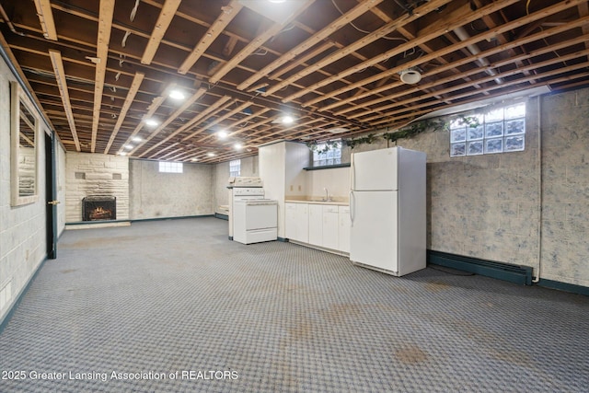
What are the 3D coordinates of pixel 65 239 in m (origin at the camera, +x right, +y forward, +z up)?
(-5.48, 6.26, -1.04)

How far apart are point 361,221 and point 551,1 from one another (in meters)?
2.96

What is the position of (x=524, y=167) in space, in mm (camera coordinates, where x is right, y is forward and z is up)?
(3042, 3461, 390)

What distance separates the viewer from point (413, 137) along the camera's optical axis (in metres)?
4.66

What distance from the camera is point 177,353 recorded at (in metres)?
1.90

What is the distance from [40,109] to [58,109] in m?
0.24

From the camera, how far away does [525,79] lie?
288 cm

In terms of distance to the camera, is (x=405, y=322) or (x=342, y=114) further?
(x=342, y=114)

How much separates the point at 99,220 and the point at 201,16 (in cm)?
893

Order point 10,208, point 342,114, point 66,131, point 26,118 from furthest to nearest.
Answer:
1. point 66,131
2. point 342,114
3. point 26,118
4. point 10,208

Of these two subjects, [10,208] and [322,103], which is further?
[322,103]

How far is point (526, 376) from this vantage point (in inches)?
66.7

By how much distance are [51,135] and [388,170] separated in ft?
19.6

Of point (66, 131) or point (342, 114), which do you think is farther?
point (66, 131)

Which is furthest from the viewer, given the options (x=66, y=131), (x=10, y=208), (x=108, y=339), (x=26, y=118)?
(x=66, y=131)

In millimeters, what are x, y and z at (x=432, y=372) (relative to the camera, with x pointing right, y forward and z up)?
(910, 1729, -1163)

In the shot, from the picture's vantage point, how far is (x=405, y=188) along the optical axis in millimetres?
3783

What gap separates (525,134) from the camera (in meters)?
3.45

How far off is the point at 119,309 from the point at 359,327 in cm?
233

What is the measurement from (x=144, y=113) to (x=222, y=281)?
2991 mm

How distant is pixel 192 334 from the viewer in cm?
216

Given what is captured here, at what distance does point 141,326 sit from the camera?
7.48 feet

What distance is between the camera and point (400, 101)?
372 centimetres
